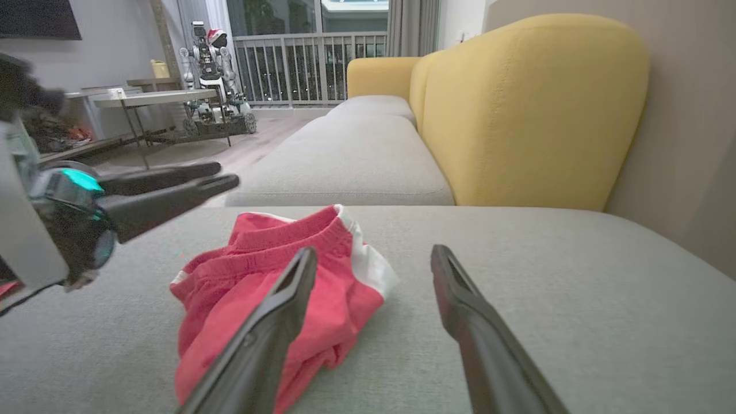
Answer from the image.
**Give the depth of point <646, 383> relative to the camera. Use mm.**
200mm

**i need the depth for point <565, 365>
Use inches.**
8.4in

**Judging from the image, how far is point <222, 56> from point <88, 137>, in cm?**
131.8cm

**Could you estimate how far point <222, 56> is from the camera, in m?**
2.699m

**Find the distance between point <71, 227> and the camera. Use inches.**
6.6in

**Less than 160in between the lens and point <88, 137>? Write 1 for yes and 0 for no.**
1

